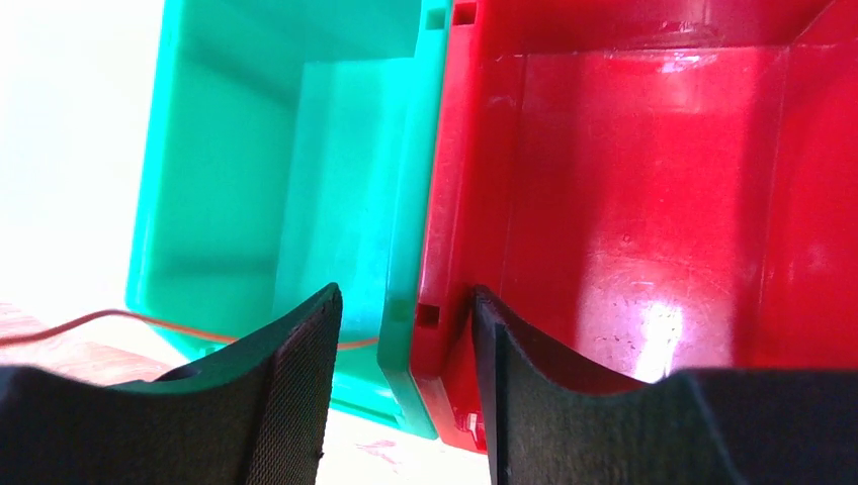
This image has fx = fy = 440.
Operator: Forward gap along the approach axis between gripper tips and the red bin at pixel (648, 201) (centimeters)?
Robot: 4.4
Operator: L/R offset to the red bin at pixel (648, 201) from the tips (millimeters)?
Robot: right: 96
